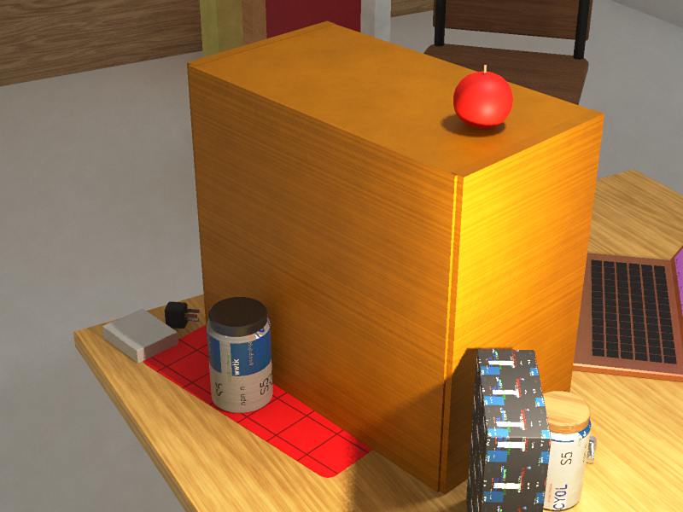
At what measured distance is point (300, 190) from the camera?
1.286 m

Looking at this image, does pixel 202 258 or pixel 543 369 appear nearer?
pixel 543 369

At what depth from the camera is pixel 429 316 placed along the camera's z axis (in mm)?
1195

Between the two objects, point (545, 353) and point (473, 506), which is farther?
point (545, 353)

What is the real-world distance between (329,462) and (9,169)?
240.6 cm

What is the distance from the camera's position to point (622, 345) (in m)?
1.536

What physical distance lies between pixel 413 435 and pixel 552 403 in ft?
0.544

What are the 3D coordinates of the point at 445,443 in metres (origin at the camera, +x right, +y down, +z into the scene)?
(0.117, 0.211, 1.258)

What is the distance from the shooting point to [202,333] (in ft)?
5.196

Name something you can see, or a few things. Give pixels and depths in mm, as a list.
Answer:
- laptop (632, 317): 1598 mm
- box (140, 335): 1540 mm

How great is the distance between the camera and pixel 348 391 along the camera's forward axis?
53.40 inches

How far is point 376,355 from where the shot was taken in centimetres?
128.9

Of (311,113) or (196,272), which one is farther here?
(196,272)

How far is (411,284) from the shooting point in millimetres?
1199

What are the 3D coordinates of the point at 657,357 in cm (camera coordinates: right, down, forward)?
(42.8, 13.7, 151.1)

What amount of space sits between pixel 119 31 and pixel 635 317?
304.0 cm

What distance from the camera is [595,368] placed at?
1495mm

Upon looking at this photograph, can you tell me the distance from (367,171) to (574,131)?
0.745 ft
